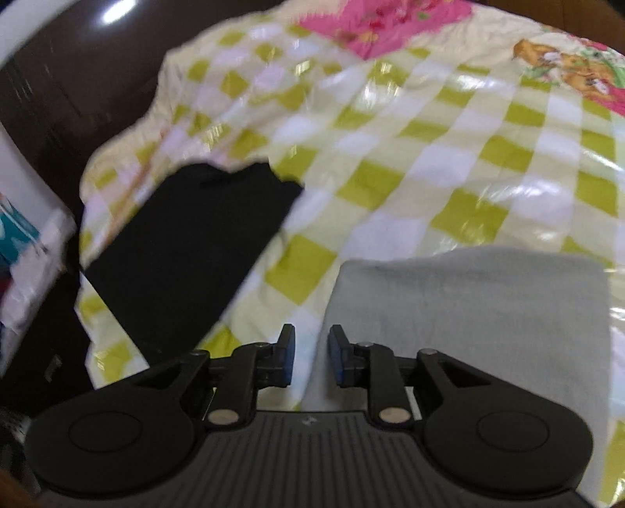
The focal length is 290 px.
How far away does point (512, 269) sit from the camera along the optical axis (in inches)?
5.43

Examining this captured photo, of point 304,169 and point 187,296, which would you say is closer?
point 187,296

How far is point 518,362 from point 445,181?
181 millimetres

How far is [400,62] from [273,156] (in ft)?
0.88

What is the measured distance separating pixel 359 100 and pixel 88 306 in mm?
488

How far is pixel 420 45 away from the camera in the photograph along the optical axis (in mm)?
437

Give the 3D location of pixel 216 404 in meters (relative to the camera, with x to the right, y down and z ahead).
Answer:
(-0.021, 0.033, 0.060)

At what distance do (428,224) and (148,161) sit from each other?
0.55 metres

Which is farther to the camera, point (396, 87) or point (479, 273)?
point (396, 87)

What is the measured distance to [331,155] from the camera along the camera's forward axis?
325mm

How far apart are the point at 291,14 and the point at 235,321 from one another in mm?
715

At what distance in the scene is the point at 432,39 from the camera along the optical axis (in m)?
0.45

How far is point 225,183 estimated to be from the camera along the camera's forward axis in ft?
1.04

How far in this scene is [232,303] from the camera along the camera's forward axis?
0.27m

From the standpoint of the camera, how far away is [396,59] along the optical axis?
37.2 cm

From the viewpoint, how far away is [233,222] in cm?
29.0

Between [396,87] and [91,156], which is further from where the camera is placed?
[91,156]

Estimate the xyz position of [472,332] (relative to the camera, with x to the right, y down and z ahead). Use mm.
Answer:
(87, 36, 132)

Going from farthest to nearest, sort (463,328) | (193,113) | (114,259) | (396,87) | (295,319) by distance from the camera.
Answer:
(193,113)
(396,87)
(114,259)
(295,319)
(463,328)

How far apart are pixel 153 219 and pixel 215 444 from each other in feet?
1.09

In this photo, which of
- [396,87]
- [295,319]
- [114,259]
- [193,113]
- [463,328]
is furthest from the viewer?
[193,113]

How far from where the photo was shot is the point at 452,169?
247 mm

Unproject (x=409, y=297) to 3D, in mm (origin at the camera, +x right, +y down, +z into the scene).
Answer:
(58, 19, 158)
